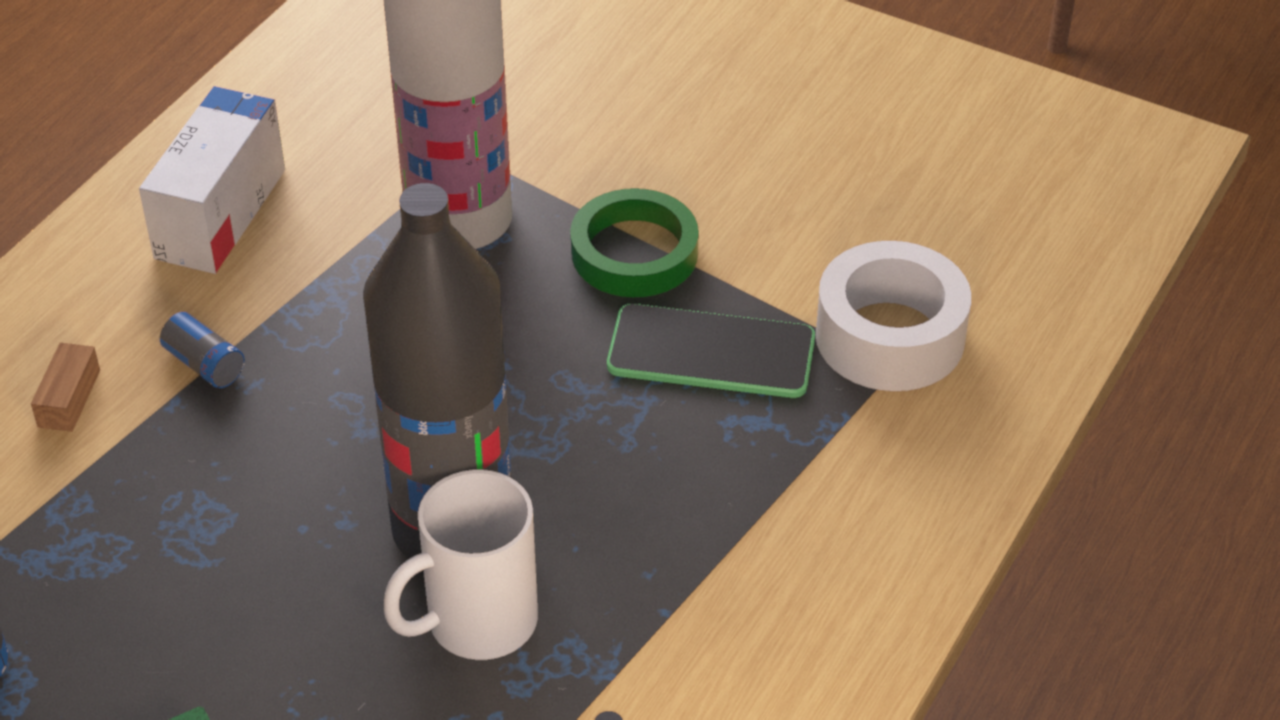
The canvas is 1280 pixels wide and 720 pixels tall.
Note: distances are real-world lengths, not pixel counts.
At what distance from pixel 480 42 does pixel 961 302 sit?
1.348 feet

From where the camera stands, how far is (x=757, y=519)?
5.297ft

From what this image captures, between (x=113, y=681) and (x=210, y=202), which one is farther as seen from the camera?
(x=210, y=202)

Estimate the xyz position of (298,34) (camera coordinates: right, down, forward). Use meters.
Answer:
(-0.305, -0.291, 2.007)

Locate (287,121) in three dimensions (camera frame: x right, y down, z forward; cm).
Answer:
(-30.1, -20.4, 192.3)

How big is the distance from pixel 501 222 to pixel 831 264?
10.82 inches

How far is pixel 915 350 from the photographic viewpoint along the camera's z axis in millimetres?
1673

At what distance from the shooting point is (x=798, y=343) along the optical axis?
1726 millimetres

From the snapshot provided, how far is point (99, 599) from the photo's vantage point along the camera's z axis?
5.128 feet

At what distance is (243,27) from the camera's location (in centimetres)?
327.7

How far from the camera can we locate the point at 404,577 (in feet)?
4.799

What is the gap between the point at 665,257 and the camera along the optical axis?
177.0cm

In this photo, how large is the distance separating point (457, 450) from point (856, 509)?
1.018 feet

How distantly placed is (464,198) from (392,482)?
0.314m

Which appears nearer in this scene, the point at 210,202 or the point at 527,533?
the point at 527,533

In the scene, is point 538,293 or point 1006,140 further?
point 1006,140

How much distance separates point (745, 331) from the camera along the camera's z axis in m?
1.735
